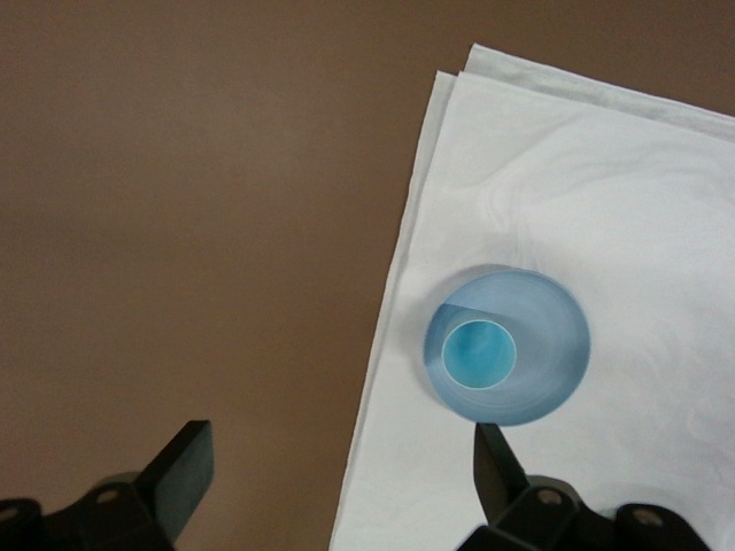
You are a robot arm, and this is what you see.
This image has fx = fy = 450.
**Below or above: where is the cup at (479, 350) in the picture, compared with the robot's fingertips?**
above

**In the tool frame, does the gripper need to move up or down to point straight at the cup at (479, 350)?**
down

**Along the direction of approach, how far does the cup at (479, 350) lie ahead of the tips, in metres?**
0.38 metres

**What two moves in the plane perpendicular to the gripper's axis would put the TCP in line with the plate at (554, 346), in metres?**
0.23 metres to the right, then 0.05 metres down

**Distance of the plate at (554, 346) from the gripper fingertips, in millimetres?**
442 millimetres

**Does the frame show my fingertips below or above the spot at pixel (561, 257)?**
below

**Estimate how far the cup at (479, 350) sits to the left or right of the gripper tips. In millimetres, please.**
142 millimetres to the right

